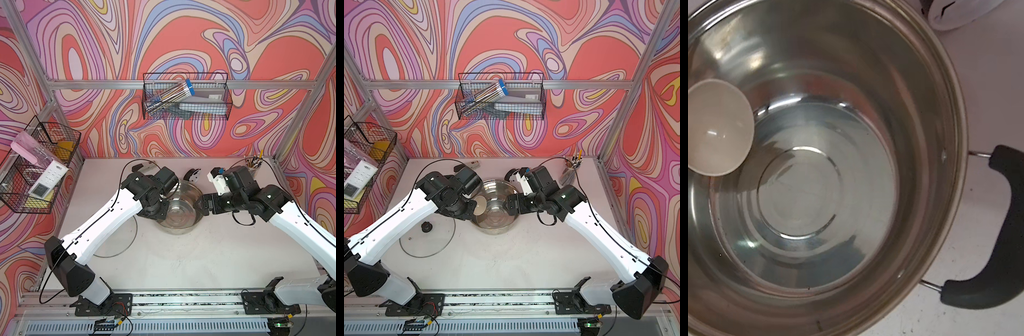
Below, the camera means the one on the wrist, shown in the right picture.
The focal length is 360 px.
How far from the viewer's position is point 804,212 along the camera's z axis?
360mm

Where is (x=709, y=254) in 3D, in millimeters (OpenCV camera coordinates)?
(-143, 79, 327)

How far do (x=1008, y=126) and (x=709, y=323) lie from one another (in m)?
0.29

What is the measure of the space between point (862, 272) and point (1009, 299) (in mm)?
144

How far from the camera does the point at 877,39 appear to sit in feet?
0.95

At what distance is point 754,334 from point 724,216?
0.16m

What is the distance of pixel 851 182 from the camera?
362 millimetres

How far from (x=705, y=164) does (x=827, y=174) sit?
121 millimetres

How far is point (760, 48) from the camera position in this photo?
1.076ft

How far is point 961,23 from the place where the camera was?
0.38 m

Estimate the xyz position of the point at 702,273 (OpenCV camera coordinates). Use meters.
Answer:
(-0.138, 0.089, 0.297)

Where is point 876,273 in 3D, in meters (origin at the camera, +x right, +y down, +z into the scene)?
(0.013, 0.078, 0.292)

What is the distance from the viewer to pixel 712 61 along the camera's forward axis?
32.3cm

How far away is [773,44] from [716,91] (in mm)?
62

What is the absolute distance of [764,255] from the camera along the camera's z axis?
1.153 feet

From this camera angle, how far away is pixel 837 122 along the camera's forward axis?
0.37m

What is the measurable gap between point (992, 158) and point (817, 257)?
0.18 metres

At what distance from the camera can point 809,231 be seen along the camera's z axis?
1.164 ft
